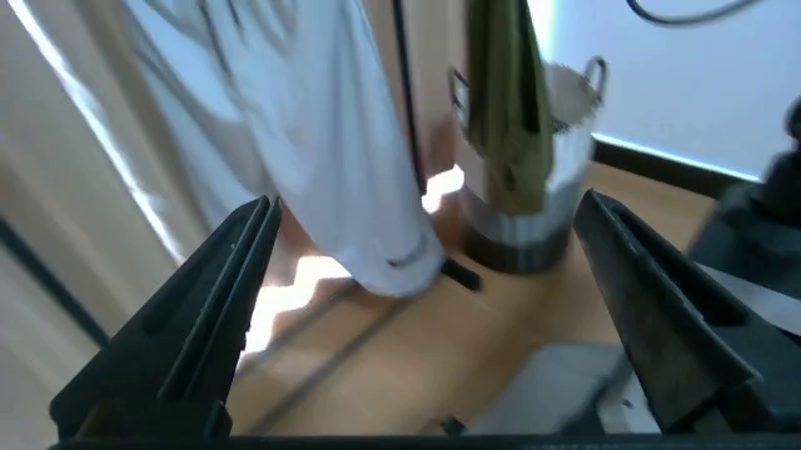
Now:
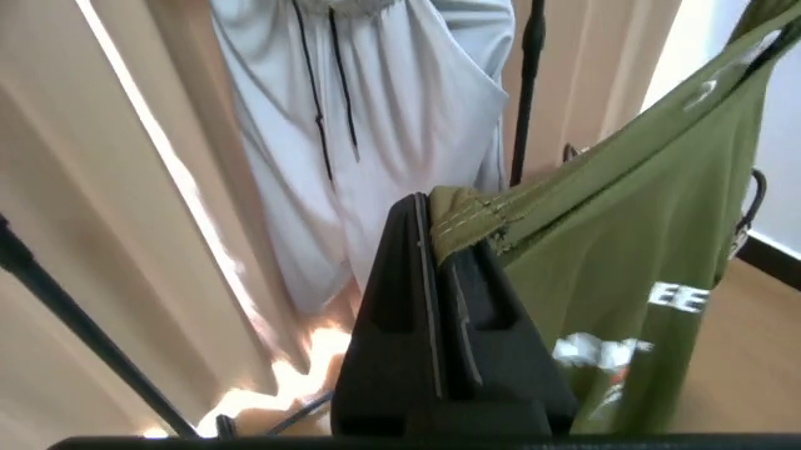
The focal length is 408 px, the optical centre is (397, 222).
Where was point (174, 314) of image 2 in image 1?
[96, 264]
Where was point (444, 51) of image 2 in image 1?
out of view
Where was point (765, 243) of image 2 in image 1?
[636, 149]
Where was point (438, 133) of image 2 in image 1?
out of view
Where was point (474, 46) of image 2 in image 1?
out of view
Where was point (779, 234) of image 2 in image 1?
[644, 138]
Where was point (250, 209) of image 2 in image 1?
[160, 140]
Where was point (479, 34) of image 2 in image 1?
out of view
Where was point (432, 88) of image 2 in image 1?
out of view
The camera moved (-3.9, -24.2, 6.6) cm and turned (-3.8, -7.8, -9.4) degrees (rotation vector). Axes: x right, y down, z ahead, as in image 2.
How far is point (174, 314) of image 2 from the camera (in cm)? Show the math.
Same point in image 1: (96, 264)
Lens distortion: small
With the camera's turn undone = (96, 264) rotated by (3.8, 7.8, 9.4) degrees = (174, 193)
Shift in y = 193 − 314 = -121 px
Pixels from centre = 193 − 222 = -29 px
Depth = (focal length × move down − pixels from centre × move ahead) ÷ shift = (408 × (-24.2) − (-29) × 6.6) ÷ (-121) = (-9873.6 − (-191.4)) ÷ (-121) = -9682.2 ÷ (-121) = 80.0 cm
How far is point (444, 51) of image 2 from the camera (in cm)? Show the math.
Same point in image 1: out of view, so can't triangulate
Estimated depth ≈ 34.6 cm
